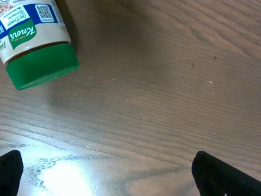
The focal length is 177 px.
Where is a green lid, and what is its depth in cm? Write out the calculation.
Location: (43, 66)
Opposite edges: (9, 76), (75, 54)
Apparent size = sqrt((75 - 9)^2 + (76 - 54)^2) = 70 px
Actual size: about 6.2 cm
Depth = focal length * actual size / apparent size = 177 * 6.2 / 70 = 15.7 cm
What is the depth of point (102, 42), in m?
0.220
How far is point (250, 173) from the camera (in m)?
0.283
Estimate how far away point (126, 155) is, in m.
0.237
